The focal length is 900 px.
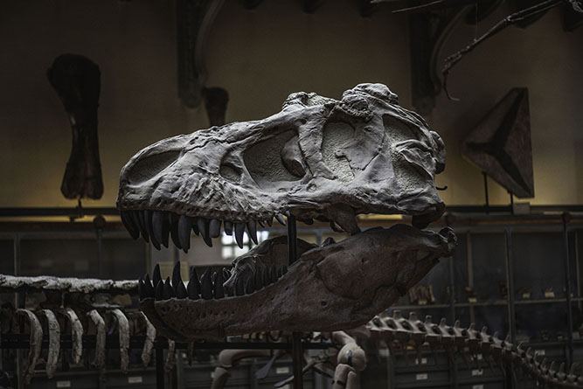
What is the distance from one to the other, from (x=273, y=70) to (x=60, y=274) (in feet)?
11.4

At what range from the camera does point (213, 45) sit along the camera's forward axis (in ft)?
33.1

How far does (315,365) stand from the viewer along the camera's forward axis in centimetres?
742

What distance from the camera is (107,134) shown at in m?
9.48

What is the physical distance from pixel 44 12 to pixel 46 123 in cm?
117

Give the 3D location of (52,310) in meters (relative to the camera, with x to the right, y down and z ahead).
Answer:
(-1.38, 0.67, 5.20)

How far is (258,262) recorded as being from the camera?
364cm

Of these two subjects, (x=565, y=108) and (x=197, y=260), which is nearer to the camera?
(x=197, y=260)

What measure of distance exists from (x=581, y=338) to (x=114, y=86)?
5624mm

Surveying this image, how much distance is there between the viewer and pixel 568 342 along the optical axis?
31.1 feet

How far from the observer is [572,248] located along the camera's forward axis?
974 cm

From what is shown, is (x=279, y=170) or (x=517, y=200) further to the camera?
(x=517, y=200)

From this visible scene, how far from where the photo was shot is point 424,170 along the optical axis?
3.48 m

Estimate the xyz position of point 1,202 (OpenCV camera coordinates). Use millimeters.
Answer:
(-2918, 79, 9023)

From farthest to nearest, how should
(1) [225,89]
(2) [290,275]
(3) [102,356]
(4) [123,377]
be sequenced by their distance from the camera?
(1) [225,89] > (4) [123,377] > (3) [102,356] > (2) [290,275]

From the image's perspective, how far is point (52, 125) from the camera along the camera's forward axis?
9328mm

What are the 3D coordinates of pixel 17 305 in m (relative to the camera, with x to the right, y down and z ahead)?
(-2.39, 0.97, 7.82)

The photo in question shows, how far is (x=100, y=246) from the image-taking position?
833 cm

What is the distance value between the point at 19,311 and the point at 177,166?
7.69 ft

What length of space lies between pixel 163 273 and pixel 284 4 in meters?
3.93

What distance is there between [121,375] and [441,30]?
5.35 metres

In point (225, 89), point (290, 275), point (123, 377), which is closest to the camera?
point (290, 275)

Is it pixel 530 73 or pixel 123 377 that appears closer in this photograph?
pixel 123 377
